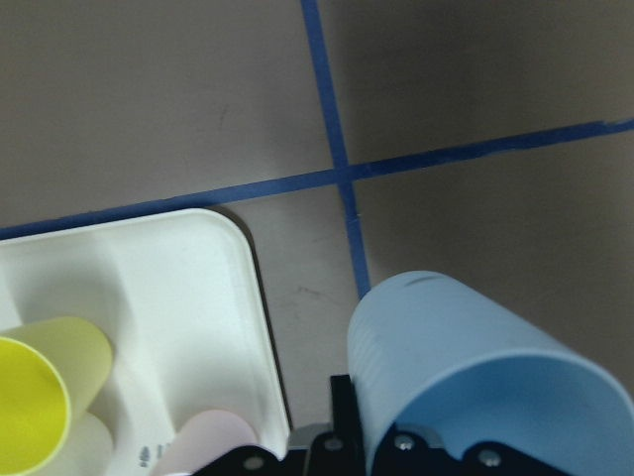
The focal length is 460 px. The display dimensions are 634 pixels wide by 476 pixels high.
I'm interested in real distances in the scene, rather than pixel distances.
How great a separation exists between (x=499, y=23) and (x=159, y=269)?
27.3cm

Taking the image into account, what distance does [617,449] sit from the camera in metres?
0.143

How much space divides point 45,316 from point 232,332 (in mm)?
130

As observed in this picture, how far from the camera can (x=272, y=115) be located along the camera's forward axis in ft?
0.980

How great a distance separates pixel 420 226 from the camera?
313 millimetres

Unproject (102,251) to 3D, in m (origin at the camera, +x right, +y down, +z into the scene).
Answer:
(-0.147, 0.008, 0.310)

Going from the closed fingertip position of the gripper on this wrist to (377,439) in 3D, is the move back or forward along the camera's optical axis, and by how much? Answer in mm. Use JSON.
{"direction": "back", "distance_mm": 44}

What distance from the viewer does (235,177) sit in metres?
0.305

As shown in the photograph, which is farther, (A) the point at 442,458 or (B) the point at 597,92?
(B) the point at 597,92

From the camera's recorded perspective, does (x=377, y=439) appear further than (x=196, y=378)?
No

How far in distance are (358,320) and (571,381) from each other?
0.079 meters

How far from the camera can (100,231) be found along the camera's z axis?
307 millimetres

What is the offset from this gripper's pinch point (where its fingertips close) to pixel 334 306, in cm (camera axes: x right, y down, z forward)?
(-0.2, -1.0, 16.3)

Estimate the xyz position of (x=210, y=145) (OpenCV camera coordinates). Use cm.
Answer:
(-7.2, -6.2, 30.1)

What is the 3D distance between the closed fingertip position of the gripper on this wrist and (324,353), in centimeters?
17.1

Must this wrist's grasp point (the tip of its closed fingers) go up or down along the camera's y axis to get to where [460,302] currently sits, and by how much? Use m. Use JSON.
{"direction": "up", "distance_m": 0.036}

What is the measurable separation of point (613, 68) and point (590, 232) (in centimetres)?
10.8

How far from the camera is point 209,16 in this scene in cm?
28.7

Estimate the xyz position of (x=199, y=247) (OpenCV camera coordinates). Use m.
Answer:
(-0.081, 0.005, 0.309)

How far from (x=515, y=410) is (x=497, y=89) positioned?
0.205 meters

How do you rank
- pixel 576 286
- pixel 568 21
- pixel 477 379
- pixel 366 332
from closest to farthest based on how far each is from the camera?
pixel 366 332 → pixel 477 379 → pixel 568 21 → pixel 576 286

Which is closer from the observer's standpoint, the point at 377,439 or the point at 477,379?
the point at 377,439

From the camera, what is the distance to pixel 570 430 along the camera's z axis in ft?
0.528

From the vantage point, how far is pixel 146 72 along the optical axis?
293 millimetres

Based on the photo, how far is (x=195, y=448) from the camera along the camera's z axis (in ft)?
0.921

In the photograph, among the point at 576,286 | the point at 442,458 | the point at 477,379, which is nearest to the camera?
the point at 442,458

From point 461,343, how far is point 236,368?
8.93 inches
